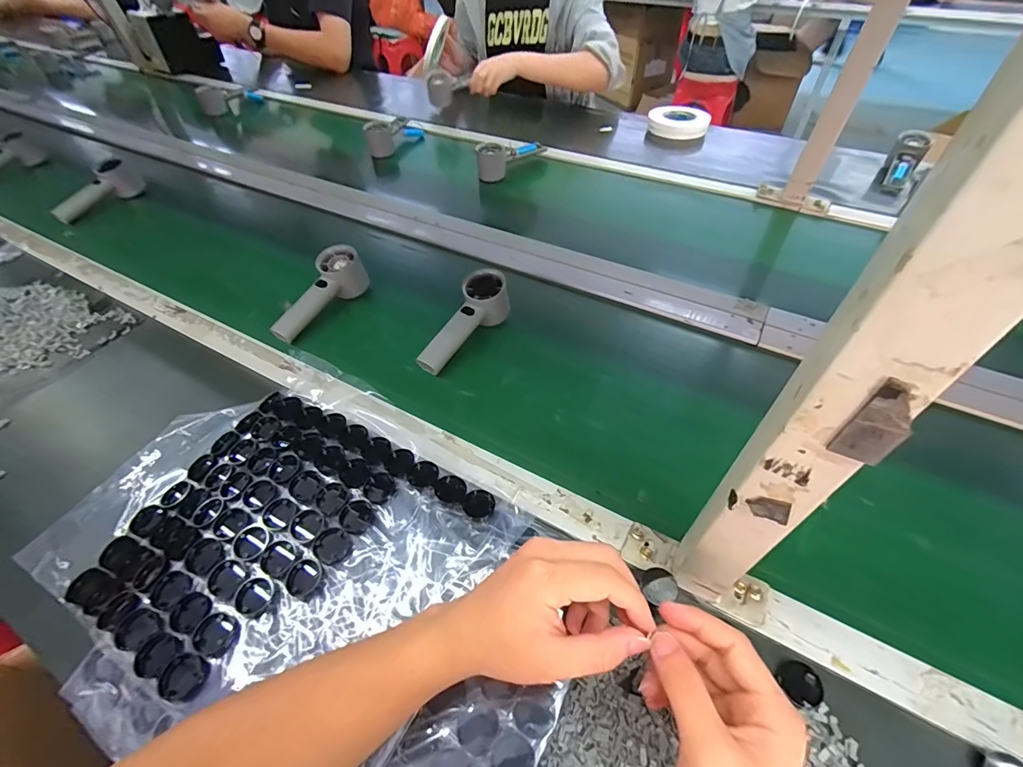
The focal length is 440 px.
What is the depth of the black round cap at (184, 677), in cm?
33.5
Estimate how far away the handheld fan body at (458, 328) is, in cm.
59.2
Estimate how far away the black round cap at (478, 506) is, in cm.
41.8
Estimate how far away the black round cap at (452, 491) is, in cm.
42.6
